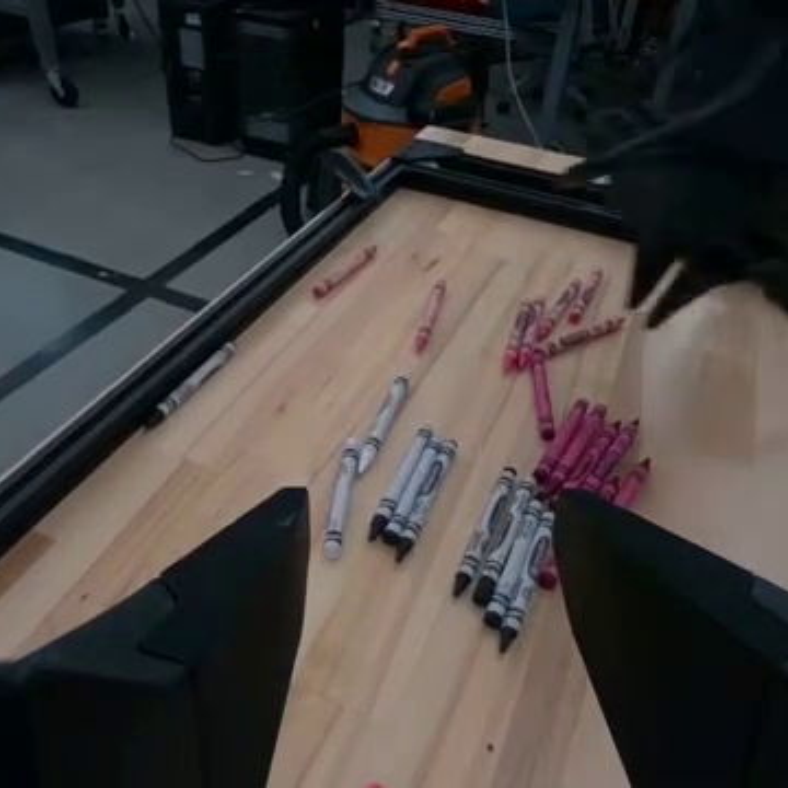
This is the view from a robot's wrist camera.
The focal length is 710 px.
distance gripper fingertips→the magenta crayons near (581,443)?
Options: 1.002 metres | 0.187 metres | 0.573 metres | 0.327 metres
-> 0.327 metres
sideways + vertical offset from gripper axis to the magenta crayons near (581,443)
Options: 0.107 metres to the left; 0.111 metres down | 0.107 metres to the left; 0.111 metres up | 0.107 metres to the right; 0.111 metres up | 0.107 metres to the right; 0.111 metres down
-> 0.107 metres to the right; 0.111 metres down
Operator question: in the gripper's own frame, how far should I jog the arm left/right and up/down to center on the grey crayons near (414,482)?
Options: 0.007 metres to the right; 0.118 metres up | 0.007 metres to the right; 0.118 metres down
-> 0.007 metres to the right; 0.118 metres down
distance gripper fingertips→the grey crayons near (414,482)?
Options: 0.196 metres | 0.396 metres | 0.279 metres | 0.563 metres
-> 0.279 metres
